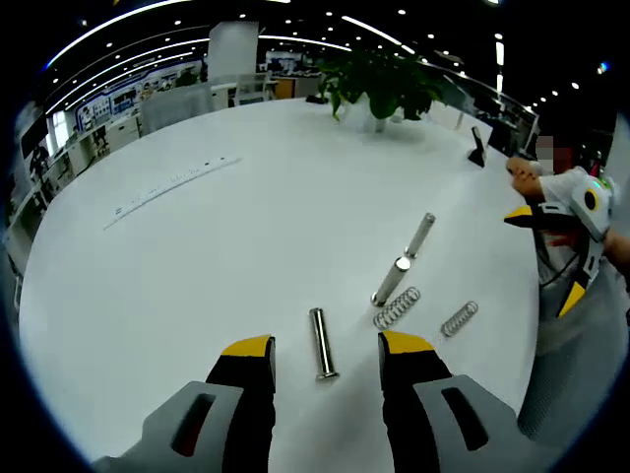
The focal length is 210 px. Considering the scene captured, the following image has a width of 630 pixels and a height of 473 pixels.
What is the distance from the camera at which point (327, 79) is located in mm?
528

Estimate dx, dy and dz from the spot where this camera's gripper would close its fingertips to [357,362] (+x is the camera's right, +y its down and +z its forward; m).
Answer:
(0.024, 0.039, 0.031)

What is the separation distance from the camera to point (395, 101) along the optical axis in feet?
1.461

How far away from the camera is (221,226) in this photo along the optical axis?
0.767ft

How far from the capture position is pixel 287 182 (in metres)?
0.312

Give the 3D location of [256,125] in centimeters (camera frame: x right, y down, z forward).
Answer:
(-19.8, -33.5, 52.7)

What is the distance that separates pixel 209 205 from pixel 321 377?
0.251 meters

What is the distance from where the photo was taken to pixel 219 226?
233mm

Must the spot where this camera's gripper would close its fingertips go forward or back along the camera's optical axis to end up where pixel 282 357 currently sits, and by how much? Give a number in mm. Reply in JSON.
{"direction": "forward", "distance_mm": 28}

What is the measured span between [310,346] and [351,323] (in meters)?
0.041

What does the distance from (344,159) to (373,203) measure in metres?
0.149

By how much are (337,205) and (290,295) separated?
0.485ft

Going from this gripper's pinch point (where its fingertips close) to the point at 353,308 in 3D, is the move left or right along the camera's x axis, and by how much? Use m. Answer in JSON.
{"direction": "right", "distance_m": 0.023}

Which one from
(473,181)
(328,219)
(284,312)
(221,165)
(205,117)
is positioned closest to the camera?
(284,312)

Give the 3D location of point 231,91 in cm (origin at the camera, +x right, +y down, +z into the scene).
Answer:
(-115.9, -187.2, 195.5)

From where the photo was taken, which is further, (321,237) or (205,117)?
(205,117)

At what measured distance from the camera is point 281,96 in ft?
10.942

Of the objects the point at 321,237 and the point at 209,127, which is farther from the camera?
the point at 209,127

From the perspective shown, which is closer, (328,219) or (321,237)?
(321,237)

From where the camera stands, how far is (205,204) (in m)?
0.259

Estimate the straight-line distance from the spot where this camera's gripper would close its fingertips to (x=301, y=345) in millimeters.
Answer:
50

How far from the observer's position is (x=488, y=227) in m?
0.304

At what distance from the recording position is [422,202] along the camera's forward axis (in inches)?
12.66

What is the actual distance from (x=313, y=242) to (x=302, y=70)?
20.165 ft

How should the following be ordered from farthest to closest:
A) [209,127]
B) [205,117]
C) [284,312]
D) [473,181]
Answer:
1. [205,117]
2. [209,127]
3. [473,181]
4. [284,312]

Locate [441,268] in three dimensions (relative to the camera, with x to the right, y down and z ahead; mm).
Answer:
(142, 34, 224)

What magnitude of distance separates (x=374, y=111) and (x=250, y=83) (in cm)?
268.9
